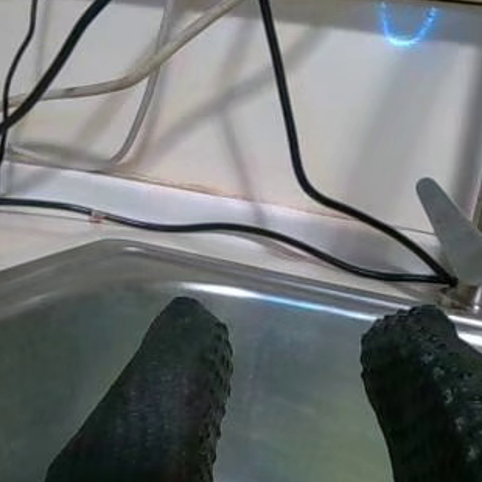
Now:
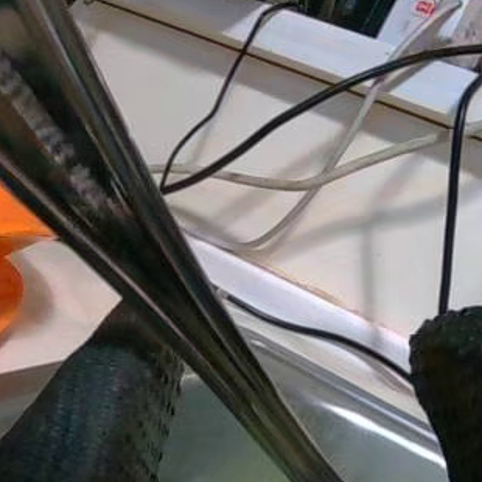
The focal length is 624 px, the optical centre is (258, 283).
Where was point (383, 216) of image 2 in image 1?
[233, 93]
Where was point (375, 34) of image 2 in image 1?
out of view
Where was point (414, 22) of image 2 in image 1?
out of view
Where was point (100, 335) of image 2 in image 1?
on the gripper
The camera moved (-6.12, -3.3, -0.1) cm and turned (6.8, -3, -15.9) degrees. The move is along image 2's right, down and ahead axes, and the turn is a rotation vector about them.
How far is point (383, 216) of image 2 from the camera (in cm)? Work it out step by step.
Match in image 1: (233, 93)
Lens distortion: small
Without the rotation = (233, 93) rotated by (-6.8, 3, 15.9) degrees = (307, 175)
Shift in x = 307 - 383 = -76 px
Pixels from centre = 307 - 258 = 49 px
Depth = (focal length × move right - pixels from centre × move ahead) / shift = (624 × (-6.12) - 49 × (-0.1)) / (-76) = (-3818.88 - (-4.9)) / (-76) = -3813.98 / (-76) = 50.2 cm
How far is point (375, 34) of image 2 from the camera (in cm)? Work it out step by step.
Match in image 1: out of view, so can't triangulate
Estimated depth ≈ 53.4 cm
